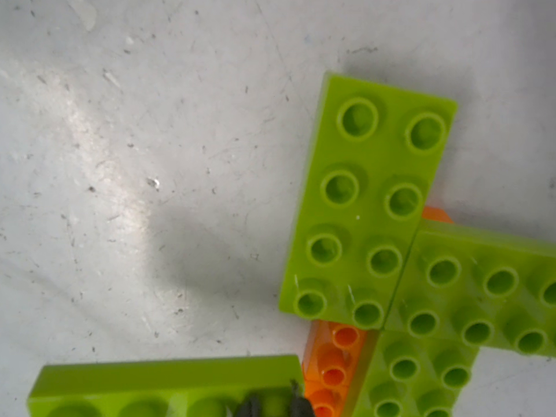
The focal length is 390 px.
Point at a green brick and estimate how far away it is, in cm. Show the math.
Location: (520, 295)
Edge pixels: (500, 348), (520, 237)
Size in pixels = √((520 − 500)² + (348 − 237)²) = 113 px
Real size ≈ 3.2 cm
Depth = focal length × real size / size in pixels = 390 × 3.2 / 113 = 11.0 cm
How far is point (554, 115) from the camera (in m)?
0.11
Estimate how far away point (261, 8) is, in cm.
10.3
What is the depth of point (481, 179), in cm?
12.0
